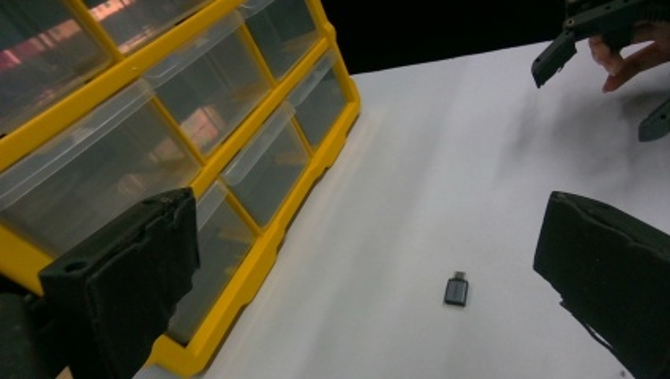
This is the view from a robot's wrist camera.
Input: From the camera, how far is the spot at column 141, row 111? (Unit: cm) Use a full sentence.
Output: The spot at column 141, row 111 sits 24.2 centimetres from the camera.
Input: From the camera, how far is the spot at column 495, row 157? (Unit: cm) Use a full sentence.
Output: The spot at column 495, row 157 sits 33.7 centimetres from the camera.
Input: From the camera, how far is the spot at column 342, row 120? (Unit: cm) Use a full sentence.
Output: The spot at column 342, row 120 sits 45.6 centimetres from the camera.
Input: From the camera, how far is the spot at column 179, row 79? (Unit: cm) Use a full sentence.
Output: The spot at column 179, row 79 sits 26.6 centimetres from the camera.
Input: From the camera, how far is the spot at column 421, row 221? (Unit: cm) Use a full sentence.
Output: The spot at column 421, row 221 sits 31.4 centimetres from the camera.
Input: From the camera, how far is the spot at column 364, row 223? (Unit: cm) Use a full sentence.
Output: The spot at column 364, row 223 sits 33.9 centimetres from the camera.
